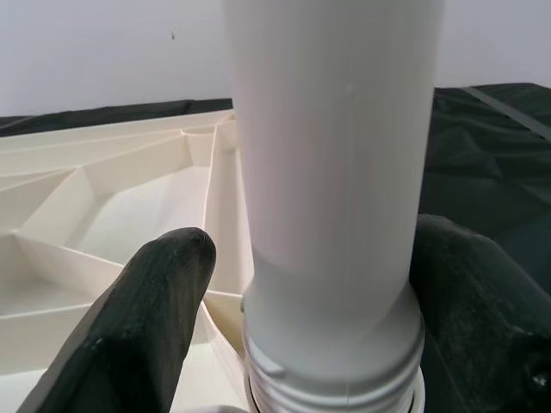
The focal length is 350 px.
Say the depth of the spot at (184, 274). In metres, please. 0.074
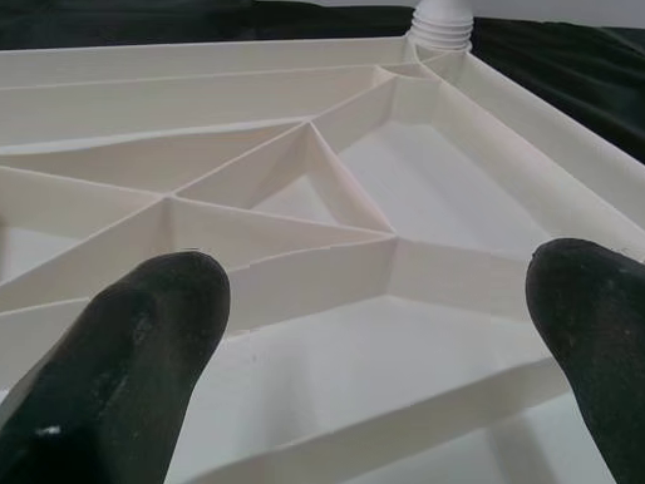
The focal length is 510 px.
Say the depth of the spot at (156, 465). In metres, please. 0.074
